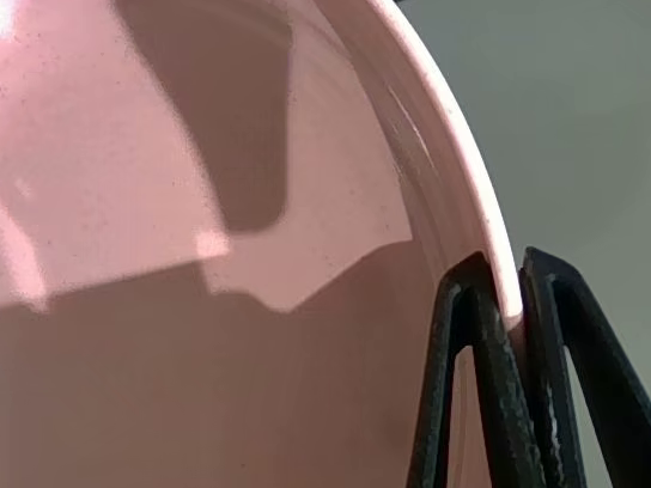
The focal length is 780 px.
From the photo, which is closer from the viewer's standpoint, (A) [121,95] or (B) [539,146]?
(A) [121,95]

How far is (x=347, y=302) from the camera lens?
169 millimetres

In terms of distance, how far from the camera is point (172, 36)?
0.592ft

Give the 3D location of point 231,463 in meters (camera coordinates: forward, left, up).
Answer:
(0.182, 0.021, -0.051)

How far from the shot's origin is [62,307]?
7.81 inches

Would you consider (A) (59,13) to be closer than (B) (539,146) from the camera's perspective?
Yes

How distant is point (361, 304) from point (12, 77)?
0.095m

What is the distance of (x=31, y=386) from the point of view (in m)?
0.199

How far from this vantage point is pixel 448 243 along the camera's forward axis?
147mm

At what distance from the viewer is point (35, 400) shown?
7.81 inches

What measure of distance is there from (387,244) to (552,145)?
7.77 inches

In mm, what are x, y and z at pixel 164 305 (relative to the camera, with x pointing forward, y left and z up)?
(189, 36, -15)

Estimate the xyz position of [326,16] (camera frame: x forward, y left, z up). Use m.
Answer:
(0.157, -0.001, 0.043)

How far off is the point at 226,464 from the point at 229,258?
47mm

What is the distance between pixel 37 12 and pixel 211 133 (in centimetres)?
4.5

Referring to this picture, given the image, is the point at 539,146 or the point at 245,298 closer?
the point at 245,298

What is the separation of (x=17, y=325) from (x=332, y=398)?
81 mm

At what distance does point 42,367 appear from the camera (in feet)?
0.653

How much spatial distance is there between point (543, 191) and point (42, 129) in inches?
8.62

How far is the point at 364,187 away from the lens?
165mm

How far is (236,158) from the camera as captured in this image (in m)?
0.180
